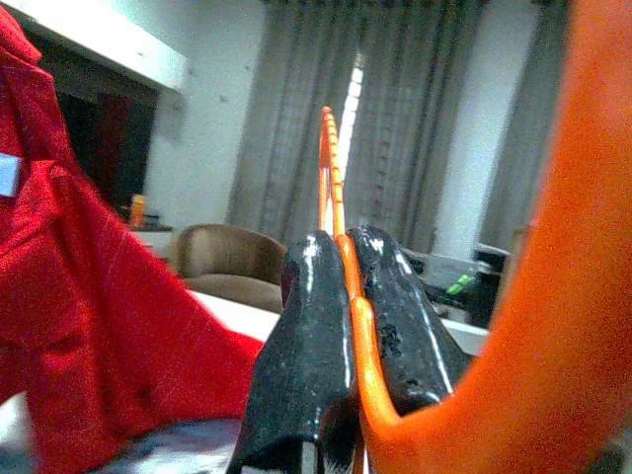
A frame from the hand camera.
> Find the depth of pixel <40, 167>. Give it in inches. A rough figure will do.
11 inches
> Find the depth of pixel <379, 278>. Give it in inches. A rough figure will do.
3 inches
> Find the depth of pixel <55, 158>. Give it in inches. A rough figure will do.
12 inches
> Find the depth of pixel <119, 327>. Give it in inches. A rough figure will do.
14 inches
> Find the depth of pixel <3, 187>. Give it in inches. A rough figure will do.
11 inches
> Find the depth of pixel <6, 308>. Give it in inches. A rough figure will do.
11 inches
